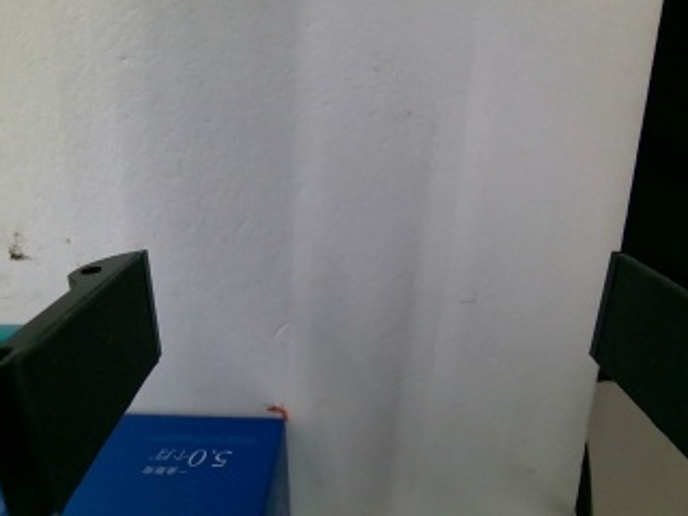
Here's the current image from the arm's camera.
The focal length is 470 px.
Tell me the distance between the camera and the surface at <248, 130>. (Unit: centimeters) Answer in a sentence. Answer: The camera sees the surface at <248, 130> at a depth of 18.4 centimeters.
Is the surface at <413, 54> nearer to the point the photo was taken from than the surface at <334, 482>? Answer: Yes
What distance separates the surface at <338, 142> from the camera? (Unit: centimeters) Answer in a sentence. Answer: In camera coordinates, the surface at <338, 142> has a depth of 18.6 centimeters.
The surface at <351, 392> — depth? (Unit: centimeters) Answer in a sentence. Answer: Seen from the camera, the surface at <351, 392> lies at a depth of 21.8 centimeters.
